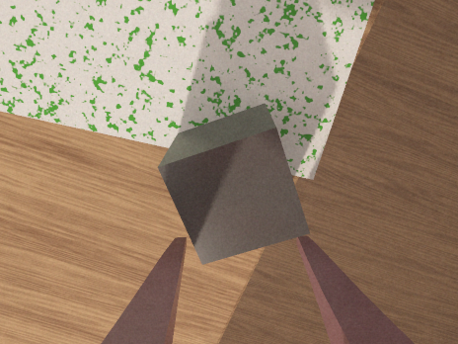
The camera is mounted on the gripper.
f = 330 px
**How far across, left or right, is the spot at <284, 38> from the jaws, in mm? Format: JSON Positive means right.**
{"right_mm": 19}

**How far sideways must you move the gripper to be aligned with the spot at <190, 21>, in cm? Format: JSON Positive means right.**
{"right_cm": -2.2}

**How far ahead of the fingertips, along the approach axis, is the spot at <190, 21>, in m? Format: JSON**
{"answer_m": 0.020}

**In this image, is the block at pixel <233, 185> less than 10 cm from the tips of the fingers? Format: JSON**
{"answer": true}

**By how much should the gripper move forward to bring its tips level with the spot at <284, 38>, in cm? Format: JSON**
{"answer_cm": 1.9}

